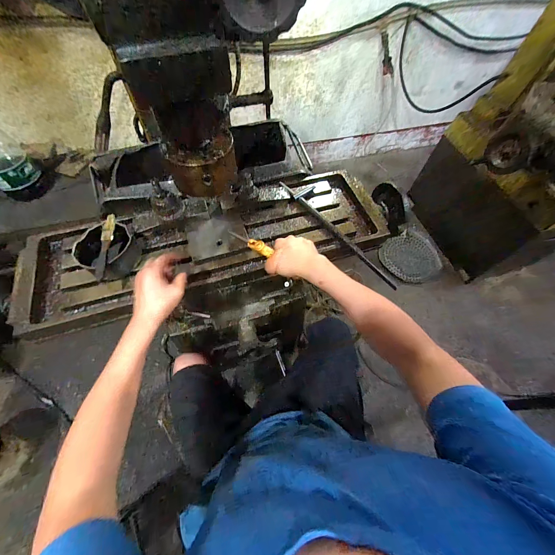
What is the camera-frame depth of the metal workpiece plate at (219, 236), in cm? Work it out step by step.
Edges: (187, 247), (245, 231)
True size across the line of sight: about 13.5 cm
Size in pixels = sqrt((245 - 187)^2 + (247 - 231)^2) = 60 px
Focal length: about 260 px
Distance = focal length * true size / size in pixels = 260 * 13.5 / 60 = 58.5 cm
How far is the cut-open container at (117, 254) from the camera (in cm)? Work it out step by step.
Edges: (71, 252), (143, 251)
True size across the line of sight: about 14.9 cm
Size in pixels = sqrt((143 - 71)^2 + (252 - 251)^2) = 72 px
Distance = focal length * true size / size in pixels = 260 * 14.9 / 72 = 53.8 cm
